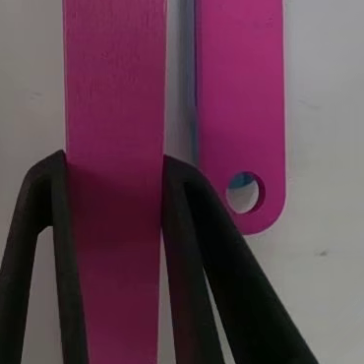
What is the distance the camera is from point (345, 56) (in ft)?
0.553

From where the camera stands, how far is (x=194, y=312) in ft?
0.302

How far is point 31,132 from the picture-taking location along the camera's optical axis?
0.453 feet

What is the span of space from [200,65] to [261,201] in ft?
0.109

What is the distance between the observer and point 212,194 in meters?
0.118

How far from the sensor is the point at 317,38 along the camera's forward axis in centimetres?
16.6

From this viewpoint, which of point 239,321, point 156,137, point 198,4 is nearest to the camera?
point 239,321

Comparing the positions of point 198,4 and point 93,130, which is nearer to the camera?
point 93,130

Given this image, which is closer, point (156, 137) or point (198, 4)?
point (156, 137)

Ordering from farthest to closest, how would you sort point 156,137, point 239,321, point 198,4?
point 198,4 > point 156,137 > point 239,321

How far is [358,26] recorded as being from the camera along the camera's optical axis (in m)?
0.170

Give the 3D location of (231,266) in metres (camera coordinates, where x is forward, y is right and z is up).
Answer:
(0.105, 0.008, -0.014)

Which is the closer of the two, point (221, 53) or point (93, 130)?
point (93, 130)

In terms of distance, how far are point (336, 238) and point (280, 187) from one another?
2.8 centimetres

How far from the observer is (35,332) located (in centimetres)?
13.7

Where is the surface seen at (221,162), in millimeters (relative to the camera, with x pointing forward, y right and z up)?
(142, 8, 4)

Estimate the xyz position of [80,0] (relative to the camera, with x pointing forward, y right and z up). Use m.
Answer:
(0.109, -0.018, 0.031)

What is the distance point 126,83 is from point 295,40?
0.063 metres

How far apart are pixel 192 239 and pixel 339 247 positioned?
7.1 centimetres

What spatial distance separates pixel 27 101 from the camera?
138 mm

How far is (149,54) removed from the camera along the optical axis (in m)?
0.114

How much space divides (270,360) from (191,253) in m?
0.021
